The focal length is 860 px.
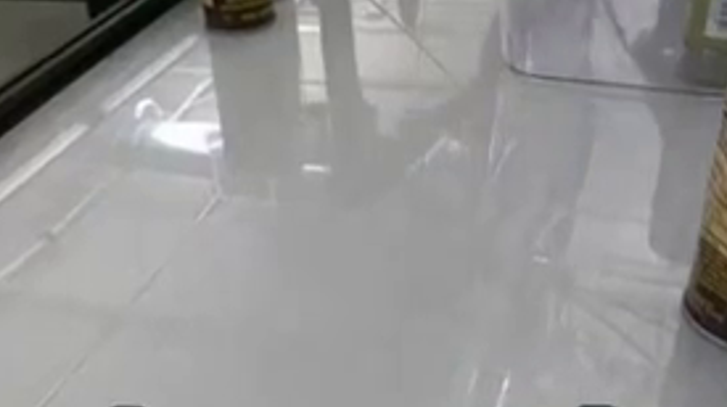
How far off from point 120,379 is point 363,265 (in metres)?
0.106

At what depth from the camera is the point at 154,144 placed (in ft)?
1.472

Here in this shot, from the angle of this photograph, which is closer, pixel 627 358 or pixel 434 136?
pixel 627 358

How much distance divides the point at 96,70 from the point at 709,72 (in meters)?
0.356

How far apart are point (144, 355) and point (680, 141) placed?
266 millimetres

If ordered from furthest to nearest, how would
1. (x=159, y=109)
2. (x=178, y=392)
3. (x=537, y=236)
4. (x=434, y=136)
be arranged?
(x=159, y=109), (x=434, y=136), (x=537, y=236), (x=178, y=392)

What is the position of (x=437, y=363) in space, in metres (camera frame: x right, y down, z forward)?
(0.025, 0.055, 0.293)

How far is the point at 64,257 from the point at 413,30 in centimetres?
29.1

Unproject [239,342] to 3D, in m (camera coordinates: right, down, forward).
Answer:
(-0.046, 0.051, 0.306)

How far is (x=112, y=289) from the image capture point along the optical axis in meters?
0.338

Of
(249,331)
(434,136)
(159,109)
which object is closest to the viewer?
(249,331)

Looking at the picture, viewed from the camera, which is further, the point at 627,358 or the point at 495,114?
the point at 495,114

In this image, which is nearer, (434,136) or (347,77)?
(434,136)

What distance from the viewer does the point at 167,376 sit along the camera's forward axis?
29.2cm

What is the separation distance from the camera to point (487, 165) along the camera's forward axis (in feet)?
1.339

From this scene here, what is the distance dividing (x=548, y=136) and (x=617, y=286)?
0.124 metres

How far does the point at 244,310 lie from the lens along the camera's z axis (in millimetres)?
323

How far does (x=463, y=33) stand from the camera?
0.552 m

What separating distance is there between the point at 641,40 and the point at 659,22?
1.2 centimetres

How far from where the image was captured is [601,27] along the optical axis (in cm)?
46.6

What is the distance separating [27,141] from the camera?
46.1 centimetres

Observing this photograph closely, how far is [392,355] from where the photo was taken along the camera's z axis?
297 millimetres

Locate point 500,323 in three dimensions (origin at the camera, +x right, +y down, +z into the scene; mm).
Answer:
(48, 43, 309)
